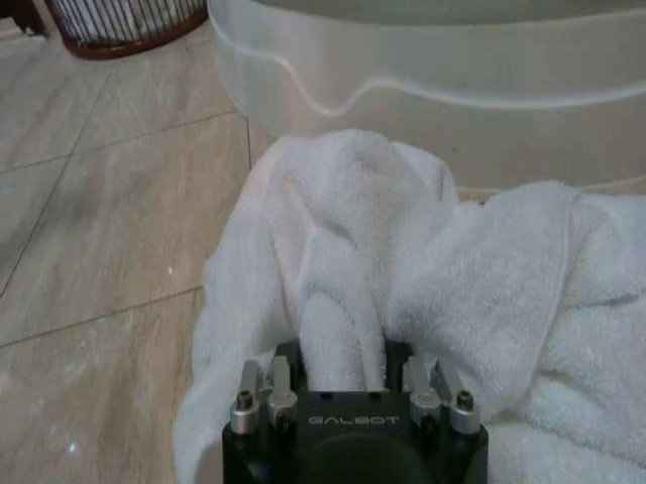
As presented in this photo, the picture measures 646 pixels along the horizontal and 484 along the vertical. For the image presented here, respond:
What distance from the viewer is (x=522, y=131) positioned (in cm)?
37.2

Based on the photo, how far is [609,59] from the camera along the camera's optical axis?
1.110ft

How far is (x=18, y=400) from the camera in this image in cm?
32.1

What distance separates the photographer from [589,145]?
38.1 cm

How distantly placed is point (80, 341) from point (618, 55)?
0.607 meters

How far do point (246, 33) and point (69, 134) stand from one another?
434 mm

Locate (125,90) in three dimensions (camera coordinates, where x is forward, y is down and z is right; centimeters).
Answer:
(70.9, -26.2, -45.2)

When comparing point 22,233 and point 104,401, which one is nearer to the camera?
point 104,401

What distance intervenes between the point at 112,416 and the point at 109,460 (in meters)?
0.031

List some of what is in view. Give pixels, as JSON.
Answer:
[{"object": "towel", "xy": [405, 232]}]

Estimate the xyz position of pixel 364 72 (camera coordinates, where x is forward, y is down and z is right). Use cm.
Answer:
(38.5, -15.6, 3.8)

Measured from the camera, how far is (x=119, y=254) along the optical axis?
423mm

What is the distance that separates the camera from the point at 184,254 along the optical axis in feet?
1.339

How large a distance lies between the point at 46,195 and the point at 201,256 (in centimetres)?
33.6

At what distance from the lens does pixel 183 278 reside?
38.6 centimetres

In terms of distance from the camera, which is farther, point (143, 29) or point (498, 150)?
point (143, 29)

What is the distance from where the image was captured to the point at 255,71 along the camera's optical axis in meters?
0.474

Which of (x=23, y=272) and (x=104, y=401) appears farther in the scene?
(x=23, y=272)
